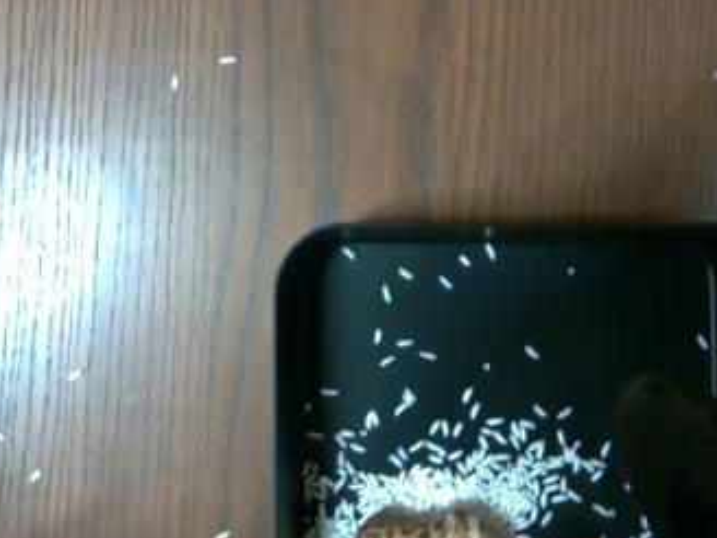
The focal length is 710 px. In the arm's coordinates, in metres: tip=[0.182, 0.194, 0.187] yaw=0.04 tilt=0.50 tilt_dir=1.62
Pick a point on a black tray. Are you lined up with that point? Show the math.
Black tray: at (670, 300)
Where the gripper would land: (284, 277)
Gap right in the image ~ 0.156 m
Gap up in the image ~ -0.012 m
Image right, in the arm's axes = (cos(yaw), sin(yaw)) = (cos(0.04), sin(0.04)) = (0.999, 0.040)
Image up, in the arm's axes = (-sin(yaw), cos(yaw)) = (-0.040, 0.999)
Move = gap right * image right + gap up * image up = 0.156 * (0.999, 0.040) + (-0.012) * (-0.040, 0.999) = (0.156, -0.006) m
Target = tip + move = (0.182, 0.194) + (0.156, -0.006) = (0.338, 0.188) m
Distance to move = sqrt(0.156**2 + (-0.006)**2) = 0.156 m
Lined up (within 0.02 m)? 0.156 >= 0.02, so no
